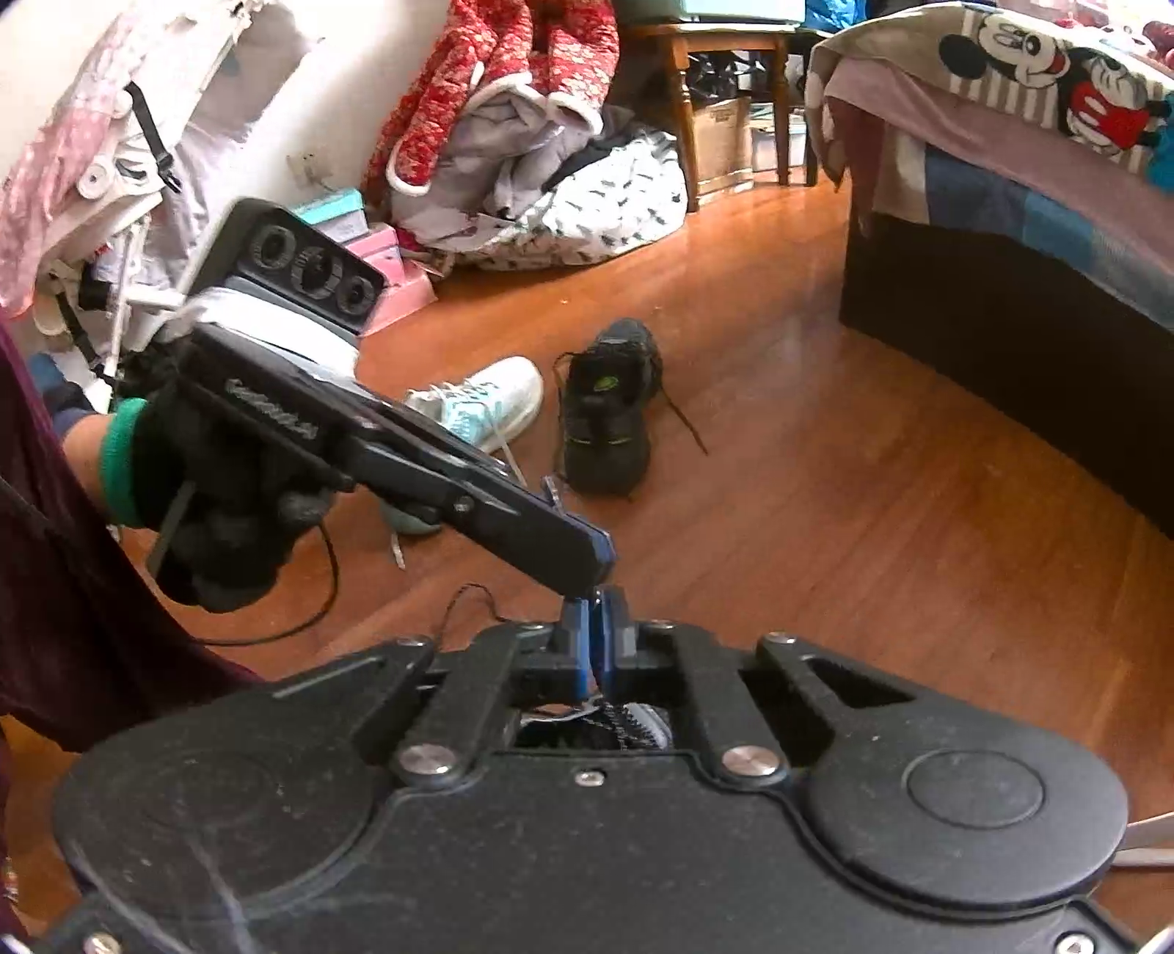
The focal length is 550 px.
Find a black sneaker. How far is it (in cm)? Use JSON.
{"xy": [610, 404], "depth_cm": 52.4}
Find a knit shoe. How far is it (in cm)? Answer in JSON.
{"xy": [637, 729], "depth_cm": 35.0}
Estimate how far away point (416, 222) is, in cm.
95.8
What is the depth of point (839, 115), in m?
0.50
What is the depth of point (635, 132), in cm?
98.7
